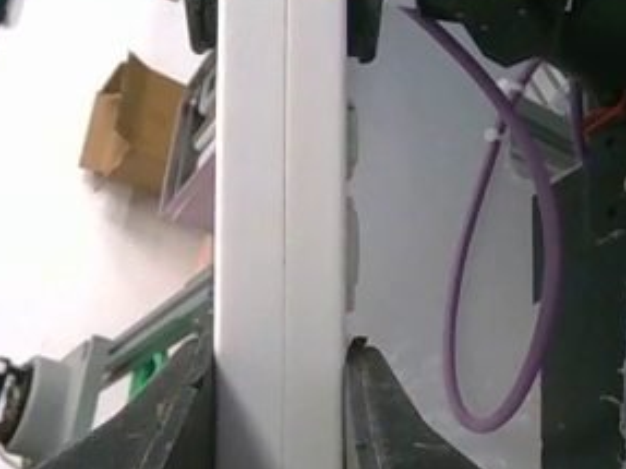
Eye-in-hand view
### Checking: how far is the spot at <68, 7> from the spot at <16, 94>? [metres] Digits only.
0.36

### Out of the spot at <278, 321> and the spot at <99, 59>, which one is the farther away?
spot at <99, 59>

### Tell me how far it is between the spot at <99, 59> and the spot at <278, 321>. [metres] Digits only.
3.07

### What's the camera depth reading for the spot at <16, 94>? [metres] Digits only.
2.93

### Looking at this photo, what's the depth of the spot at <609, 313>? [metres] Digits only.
0.43

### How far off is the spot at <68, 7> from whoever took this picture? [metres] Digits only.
3.08

